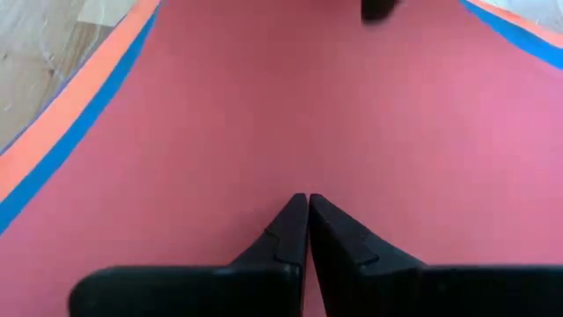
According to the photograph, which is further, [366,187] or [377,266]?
[366,187]

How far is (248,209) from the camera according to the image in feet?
0.386

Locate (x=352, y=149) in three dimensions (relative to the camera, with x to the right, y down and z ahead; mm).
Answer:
(31, -6, 131)

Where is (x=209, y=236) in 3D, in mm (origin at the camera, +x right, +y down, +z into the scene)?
(-29, 30, 113)

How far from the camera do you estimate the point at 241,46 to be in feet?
0.446

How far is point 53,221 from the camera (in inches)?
4.20

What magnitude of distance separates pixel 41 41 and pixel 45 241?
0.236 feet

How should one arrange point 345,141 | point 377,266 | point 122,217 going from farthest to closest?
point 345,141
point 122,217
point 377,266

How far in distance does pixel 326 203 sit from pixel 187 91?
0.262ft

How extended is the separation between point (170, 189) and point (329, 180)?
67mm

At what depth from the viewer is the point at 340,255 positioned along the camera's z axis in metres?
0.067

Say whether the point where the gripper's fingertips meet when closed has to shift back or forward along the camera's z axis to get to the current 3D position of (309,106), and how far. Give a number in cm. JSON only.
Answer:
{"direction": "forward", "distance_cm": 2.4}

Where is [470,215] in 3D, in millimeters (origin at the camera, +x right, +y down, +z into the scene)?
(87, 25, 132)

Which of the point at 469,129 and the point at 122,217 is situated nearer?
the point at 122,217

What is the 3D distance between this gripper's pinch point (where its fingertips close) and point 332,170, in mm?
26

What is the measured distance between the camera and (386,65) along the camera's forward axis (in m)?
0.145

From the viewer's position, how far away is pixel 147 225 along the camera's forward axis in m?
0.111

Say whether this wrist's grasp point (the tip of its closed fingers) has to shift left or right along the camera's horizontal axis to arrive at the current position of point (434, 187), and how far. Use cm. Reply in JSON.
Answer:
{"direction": "right", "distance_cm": 6.0}

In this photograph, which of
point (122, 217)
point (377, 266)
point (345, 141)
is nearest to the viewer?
point (377, 266)

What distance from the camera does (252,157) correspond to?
0.405ft

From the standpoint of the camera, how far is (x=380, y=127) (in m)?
0.136

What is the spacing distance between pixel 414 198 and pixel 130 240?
0.398 ft

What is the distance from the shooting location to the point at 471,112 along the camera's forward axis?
0.470ft

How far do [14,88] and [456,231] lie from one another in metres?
0.180

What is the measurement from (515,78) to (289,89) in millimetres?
119

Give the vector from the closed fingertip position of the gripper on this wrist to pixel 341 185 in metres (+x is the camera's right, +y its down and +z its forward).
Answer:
(0.015, -0.009, 0.016)

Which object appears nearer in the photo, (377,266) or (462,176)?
(377,266)
